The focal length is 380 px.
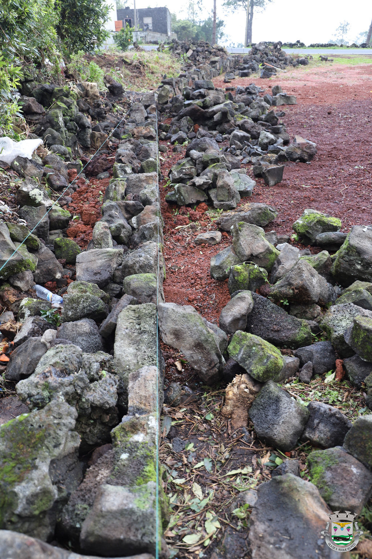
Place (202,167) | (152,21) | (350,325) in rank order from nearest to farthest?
1. (350,325)
2. (202,167)
3. (152,21)

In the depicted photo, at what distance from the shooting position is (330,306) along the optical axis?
3221 millimetres

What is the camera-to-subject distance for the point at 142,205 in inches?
179

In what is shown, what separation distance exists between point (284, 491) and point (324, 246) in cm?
296

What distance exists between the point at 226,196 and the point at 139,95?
783 centimetres

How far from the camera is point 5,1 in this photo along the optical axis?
500cm

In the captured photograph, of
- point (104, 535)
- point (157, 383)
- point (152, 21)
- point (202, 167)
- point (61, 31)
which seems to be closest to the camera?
point (104, 535)

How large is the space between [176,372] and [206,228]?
8.47ft

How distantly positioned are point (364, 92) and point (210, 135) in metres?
7.10

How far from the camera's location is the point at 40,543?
1.26m

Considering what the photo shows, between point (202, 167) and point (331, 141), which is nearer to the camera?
point (202, 167)

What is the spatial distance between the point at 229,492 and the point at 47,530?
906 mm

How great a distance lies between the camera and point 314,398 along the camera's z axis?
2400mm

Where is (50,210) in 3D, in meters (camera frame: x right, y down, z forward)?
(-1.58, -0.80, 4.38)

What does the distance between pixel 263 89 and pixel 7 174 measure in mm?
11659

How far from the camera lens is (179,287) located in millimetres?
3873

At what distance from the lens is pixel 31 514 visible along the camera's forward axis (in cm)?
142

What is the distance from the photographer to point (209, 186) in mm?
5430

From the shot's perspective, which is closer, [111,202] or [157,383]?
[157,383]

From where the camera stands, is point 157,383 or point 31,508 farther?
point 157,383

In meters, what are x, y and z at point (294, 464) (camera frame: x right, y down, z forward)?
(0.57, 0.96, 1.96)

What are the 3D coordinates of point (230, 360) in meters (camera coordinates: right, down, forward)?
(0.31, 0.55, 2.56)

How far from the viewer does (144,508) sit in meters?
1.46
